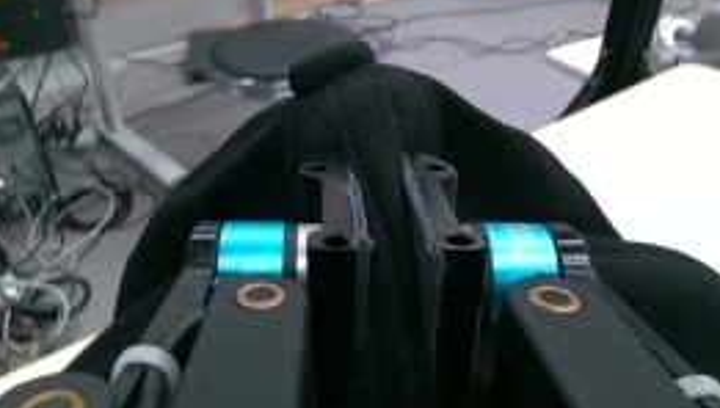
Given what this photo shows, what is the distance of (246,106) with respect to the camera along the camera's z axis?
6.526 feet

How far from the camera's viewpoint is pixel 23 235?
139.8cm

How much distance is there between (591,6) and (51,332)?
255.0 centimetres

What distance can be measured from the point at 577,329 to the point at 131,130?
1.958m

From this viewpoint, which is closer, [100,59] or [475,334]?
[475,334]

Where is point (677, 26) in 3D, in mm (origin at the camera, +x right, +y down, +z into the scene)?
(1180, -668, 2288)

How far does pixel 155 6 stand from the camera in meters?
1.723

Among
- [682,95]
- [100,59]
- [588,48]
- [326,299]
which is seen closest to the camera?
[326,299]

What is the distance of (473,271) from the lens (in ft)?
0.274

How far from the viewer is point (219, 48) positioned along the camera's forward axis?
3.910 ft

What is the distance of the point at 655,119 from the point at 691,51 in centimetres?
167.6

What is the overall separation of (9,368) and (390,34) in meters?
1.905

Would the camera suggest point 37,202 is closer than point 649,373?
No

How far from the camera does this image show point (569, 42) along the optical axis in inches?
94.80

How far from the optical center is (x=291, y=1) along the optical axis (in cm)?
267.8

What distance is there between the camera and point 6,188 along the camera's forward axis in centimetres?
134.7

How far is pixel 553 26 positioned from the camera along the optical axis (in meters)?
2.560

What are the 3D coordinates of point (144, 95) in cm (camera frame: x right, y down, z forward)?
(-76.5, -38.7, 205.9)

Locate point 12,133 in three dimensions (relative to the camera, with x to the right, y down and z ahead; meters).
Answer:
(-0.844, -0.170, 1.383)

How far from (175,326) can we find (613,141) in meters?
0.601

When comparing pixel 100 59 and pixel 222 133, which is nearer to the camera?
pixel 100 59

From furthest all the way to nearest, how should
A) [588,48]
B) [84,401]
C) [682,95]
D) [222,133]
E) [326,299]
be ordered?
[588,48]
[222,133]
[682,95]
[326,299]
[84,401]

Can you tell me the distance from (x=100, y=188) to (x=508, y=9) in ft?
6.550
